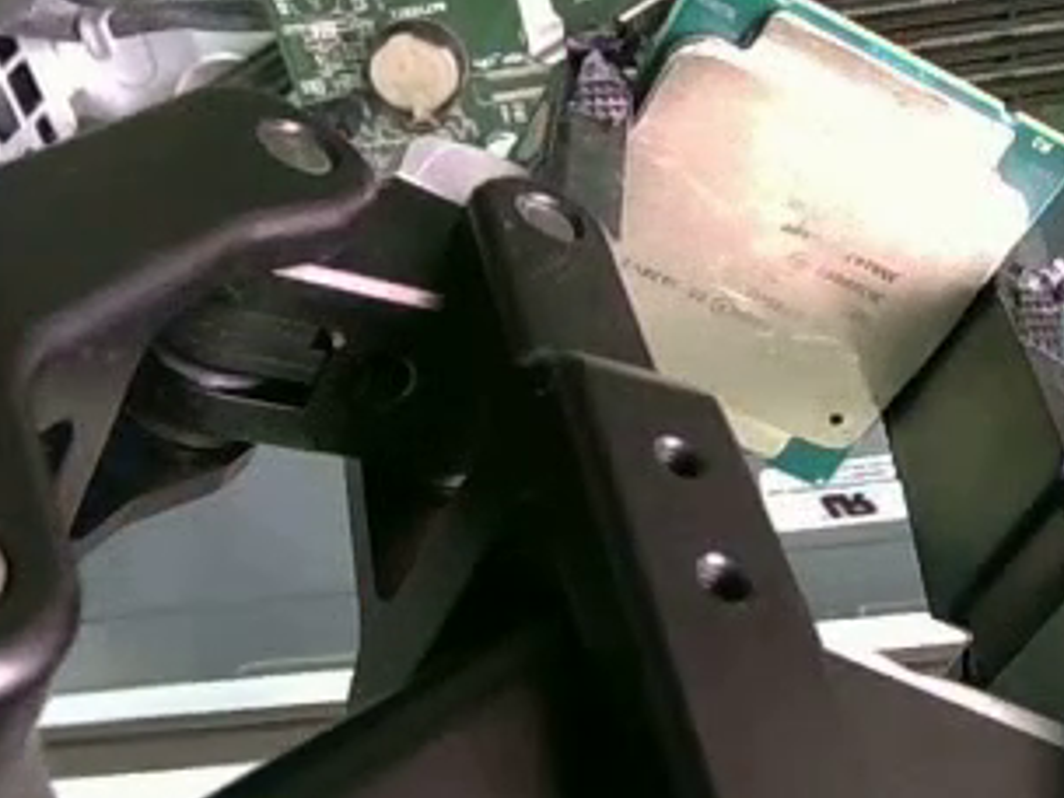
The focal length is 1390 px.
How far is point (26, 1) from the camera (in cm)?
23.4
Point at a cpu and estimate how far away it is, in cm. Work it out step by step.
Position in the image: (782, 267)
Edge pixels: (623, 137), (957, 321)
Span in the image = √((957 − 623)² + (321 − 137)²) = 381 px
Real span ≈ 4.2 cm
Distance = focal length × real span ÷ span in the image = 1390 × 4.2 ÷ 381 = 15.3 cm
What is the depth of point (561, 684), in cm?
7.6
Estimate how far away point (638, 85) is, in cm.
14.1
